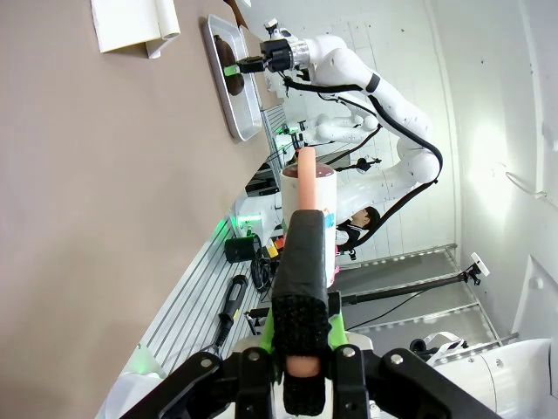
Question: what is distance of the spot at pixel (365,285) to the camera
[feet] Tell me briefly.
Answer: 13.8 feet, roughly.

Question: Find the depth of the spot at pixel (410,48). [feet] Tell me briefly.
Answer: I'd say 10.6 feet.

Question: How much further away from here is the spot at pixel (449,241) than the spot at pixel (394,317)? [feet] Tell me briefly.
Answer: 2.3 feet more distance.

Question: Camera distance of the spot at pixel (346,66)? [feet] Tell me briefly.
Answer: The depth is 2.4 feet.

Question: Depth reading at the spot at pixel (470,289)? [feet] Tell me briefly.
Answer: Close to 11.2 feet.

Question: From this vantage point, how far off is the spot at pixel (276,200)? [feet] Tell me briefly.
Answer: About 3.7 feet.

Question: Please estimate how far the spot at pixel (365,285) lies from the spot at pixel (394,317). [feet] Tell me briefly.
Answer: The distance is about 2.6 feet.

